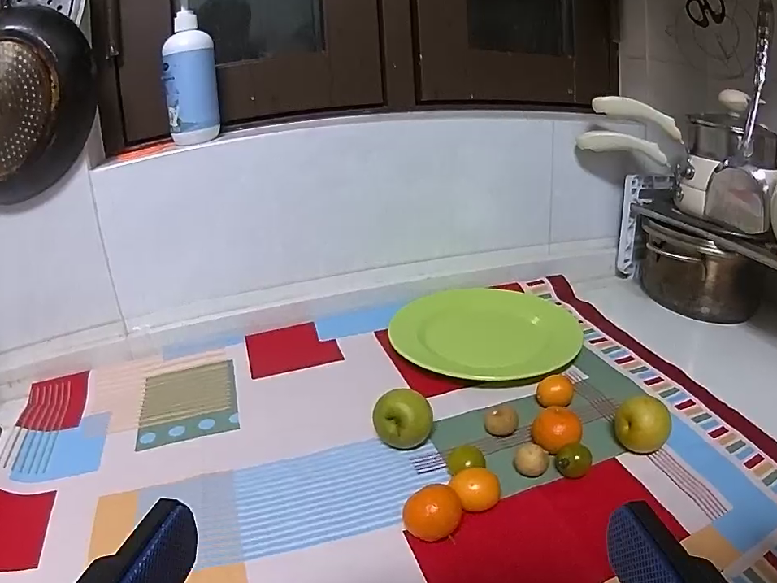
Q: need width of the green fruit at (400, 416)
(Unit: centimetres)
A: 4.8
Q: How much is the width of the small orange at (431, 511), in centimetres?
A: 3.9
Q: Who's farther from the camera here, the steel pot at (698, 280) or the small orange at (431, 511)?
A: steel pot
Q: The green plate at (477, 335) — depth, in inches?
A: 22.7
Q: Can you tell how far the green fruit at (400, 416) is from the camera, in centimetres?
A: 39.6
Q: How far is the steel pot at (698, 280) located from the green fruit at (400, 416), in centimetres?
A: 46.2
